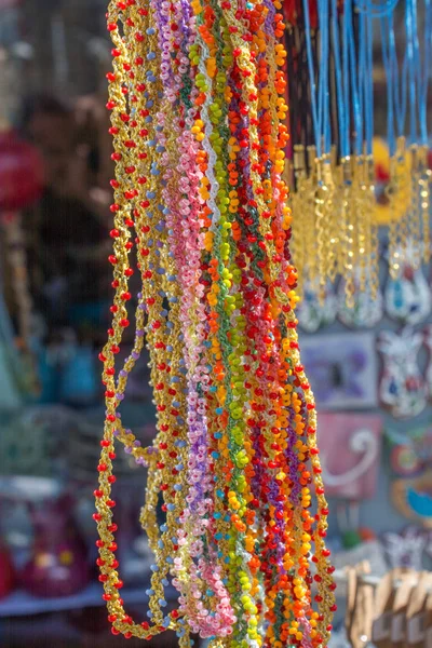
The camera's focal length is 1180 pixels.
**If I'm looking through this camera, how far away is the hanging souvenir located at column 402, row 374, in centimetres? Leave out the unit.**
104.1

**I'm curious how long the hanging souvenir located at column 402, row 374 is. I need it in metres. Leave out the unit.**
0.075

